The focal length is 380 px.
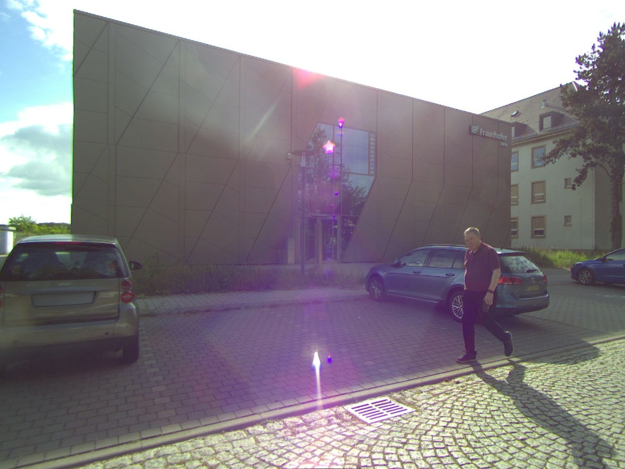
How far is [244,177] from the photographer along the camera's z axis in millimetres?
18910

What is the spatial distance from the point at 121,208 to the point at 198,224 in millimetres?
3165

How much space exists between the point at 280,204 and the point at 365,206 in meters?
5.29

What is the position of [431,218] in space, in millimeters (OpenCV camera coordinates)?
(7664, -1003, 24481)

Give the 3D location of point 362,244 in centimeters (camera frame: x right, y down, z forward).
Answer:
(291, 54, 2212)

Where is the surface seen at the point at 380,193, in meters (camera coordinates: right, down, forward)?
(4.05, -2.35, 22.64)

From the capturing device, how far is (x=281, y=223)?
1975cm

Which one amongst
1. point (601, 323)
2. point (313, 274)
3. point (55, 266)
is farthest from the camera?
point (313, 274)

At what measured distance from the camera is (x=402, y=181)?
23.6 meters

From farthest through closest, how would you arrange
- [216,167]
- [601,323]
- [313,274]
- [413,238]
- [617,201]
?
[617,201] → [413,238] → [216,167] → [313,274] → [601,323]

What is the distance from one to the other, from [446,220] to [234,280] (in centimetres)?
1799

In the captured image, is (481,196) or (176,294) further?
(481,196)

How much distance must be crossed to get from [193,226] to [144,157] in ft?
11.4

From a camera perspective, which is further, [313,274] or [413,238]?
[413,238]

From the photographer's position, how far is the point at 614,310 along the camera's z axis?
8.75m

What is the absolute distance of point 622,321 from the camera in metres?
7.56

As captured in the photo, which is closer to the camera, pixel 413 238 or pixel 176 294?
pixel 176 294

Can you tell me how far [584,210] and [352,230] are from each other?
25888mm

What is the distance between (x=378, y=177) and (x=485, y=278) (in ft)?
59.1

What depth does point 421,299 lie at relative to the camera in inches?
329

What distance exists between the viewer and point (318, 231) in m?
16.8

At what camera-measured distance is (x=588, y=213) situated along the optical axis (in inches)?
1334

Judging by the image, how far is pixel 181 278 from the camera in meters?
10.6
